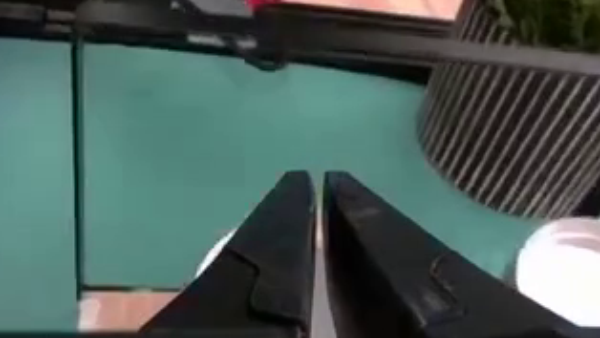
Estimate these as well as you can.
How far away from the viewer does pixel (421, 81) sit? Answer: 0.469 metres
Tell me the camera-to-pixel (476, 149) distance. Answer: 0.379 metres
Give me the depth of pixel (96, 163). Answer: 0.356 metres
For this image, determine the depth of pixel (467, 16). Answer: 0.361 metres
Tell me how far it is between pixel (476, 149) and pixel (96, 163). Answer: 0.223 metres
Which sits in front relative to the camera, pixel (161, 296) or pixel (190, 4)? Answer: pixel (161, 296)
